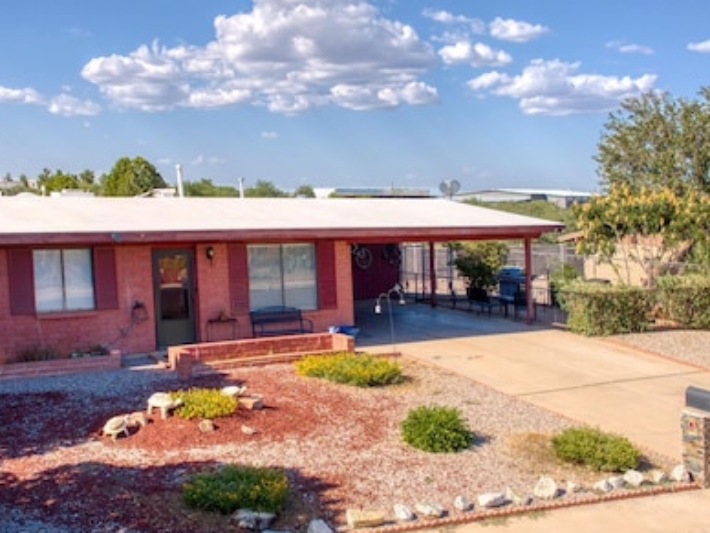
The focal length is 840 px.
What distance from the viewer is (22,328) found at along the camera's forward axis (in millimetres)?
14714

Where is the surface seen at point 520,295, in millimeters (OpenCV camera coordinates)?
(4199, 757, 21875)

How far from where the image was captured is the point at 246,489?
7570mm

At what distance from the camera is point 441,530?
755cm

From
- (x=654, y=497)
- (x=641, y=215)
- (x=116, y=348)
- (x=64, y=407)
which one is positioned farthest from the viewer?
(x=641, y=215)

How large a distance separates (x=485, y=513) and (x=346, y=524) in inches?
53.3

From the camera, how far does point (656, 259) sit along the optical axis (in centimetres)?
2215

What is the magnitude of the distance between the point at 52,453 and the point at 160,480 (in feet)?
5.47

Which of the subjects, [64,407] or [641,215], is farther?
[641,215]

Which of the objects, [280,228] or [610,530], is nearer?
[610,530]

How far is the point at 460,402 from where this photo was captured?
12.4m

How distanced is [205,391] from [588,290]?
34.6 feet

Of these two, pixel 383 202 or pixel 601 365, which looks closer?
pixel 601 365

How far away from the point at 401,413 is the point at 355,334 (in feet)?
22.3

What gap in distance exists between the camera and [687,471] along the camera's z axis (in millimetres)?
9237

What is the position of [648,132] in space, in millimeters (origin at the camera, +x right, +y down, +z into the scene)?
(14886, -6787, 44492)

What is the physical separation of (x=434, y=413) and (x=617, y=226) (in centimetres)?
1315

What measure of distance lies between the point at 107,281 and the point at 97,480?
7.85 m

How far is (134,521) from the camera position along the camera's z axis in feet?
23.8

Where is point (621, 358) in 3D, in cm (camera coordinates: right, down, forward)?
(510, 177, 1662)

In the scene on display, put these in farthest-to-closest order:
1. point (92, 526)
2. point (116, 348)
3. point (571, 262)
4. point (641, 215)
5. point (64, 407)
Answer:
point (571, 262), point (641, 215), point (116, 348), point (64, 407), point (92, 526)

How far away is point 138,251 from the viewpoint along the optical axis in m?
16.0

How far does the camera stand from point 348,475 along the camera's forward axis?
347 inches
